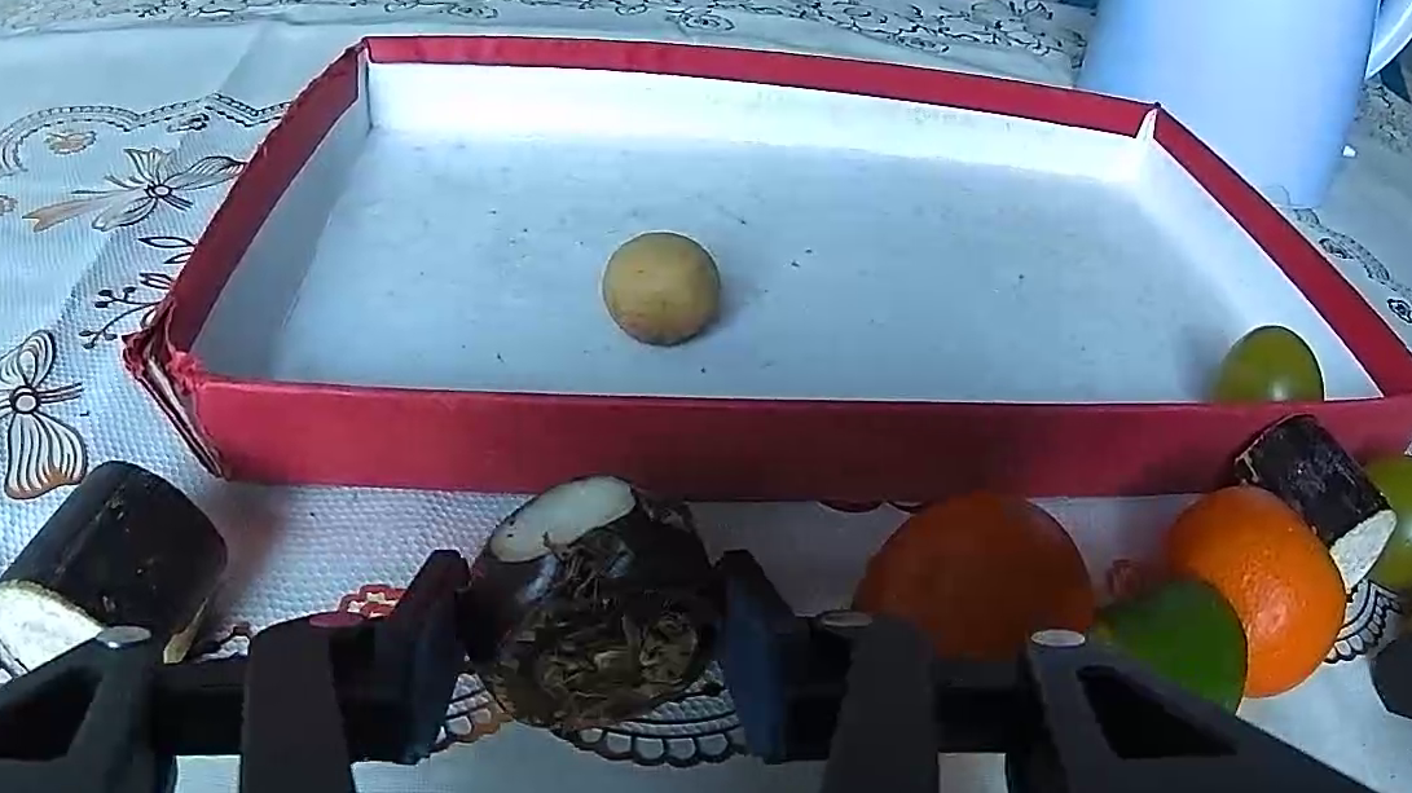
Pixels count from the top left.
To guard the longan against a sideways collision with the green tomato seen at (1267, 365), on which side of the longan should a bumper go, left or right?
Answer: Right.
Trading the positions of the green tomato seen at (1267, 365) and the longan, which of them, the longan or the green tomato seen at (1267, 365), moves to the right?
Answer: The longan.
